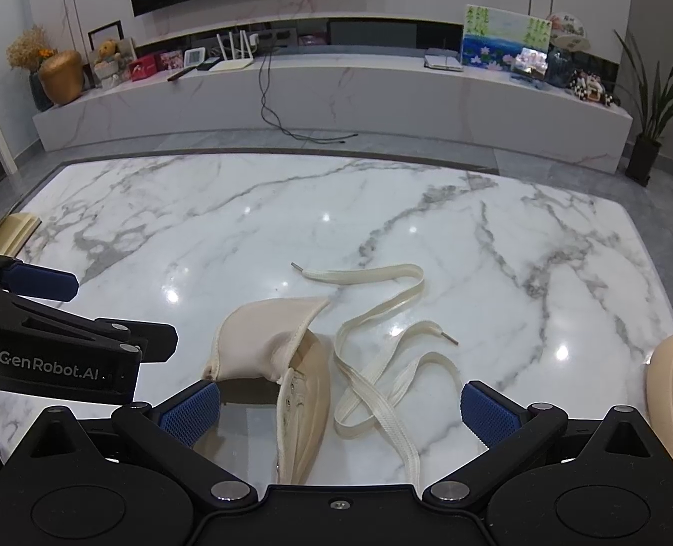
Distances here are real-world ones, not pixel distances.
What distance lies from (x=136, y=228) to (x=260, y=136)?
4.062ft

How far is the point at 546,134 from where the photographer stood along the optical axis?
132.2 cm

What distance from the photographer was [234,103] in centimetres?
156.4

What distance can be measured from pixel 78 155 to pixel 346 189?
2128mm

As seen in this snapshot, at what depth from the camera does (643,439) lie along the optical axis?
0.060m

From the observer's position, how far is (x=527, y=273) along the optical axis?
388mm

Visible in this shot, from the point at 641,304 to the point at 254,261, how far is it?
472 mm

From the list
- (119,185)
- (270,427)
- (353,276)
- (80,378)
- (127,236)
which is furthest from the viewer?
(119,185)

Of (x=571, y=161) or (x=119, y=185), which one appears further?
(x=571, y=161)

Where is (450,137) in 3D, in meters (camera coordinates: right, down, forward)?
(0.477, -0.580, 1.469)

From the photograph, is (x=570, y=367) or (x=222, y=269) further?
(x=222, y=269)

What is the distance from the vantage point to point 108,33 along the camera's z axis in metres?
1.560

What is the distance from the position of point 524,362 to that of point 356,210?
277 mm

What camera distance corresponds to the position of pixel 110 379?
99mm

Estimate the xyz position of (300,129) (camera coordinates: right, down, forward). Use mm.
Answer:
(-163, -652, 1608)

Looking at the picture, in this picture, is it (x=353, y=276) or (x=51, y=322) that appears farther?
(x=353, y=276)

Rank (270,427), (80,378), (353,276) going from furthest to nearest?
(353,276)
(270,427)
(80,378)

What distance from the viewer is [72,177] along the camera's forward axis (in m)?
0.654

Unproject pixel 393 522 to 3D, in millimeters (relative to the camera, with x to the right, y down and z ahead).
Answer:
(9, 40, 50)

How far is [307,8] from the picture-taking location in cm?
140.3

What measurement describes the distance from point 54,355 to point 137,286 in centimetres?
35.7

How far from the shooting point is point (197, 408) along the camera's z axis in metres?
0.107

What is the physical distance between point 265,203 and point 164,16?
1.801 m
